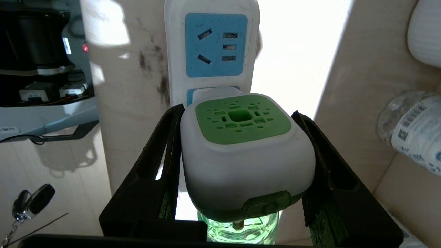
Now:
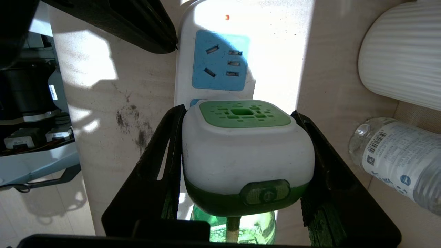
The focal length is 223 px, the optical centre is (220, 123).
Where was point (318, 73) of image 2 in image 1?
[362, 32]
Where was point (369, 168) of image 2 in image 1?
[398, 144]
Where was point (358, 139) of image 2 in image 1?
[391, 112]
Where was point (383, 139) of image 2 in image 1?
[422, 113]
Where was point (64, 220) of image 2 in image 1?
[76, 175]
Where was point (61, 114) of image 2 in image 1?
[74, 71]
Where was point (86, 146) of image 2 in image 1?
[106, 89]
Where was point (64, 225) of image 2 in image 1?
[75, 180]
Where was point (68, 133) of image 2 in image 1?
[81, 90]
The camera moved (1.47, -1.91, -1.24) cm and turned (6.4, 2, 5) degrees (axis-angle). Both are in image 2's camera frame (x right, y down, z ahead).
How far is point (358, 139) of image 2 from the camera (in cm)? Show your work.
In image 1: (391, 112)
Lens distortion: small
With the camera's turn undone = (391, 112) rotated by (-6.4, -2, -5) degrees = (378, 123)
Disparity in x = 378 − 358 = 20 px
Pixels from centre = 378 − 220 = 158 px
Depth = (focal length × move right − pixels from centre × move ahead) ÷ disparity = (223 × 1.47 − 158 × (-1.24)) ÷ 20 = (327.81 − (-195.92)) ÷ 20 = 523.73 ÷ 20 = 26.2 cm
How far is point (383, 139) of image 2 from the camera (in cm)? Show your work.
In image 1: (422, 113)
Lens distortion: small
With the camera's turn undone = (422, 113) rotated by (-6.4, -2, -5) degrees = (407, 121)
Disparity in x = 407 − 383 = 24 px
Pixels from centre = 407 − 220 = 187 px
Depth = (focal length × move right − pixels from centre × move ahead) ÷ disparity = (223 × 1.47 − 187 × (-1.24)) ÷ 24 = (327.81 − (-231.88)) ÷ 24 = 559.69 ÷ 24 = 23.3 cm
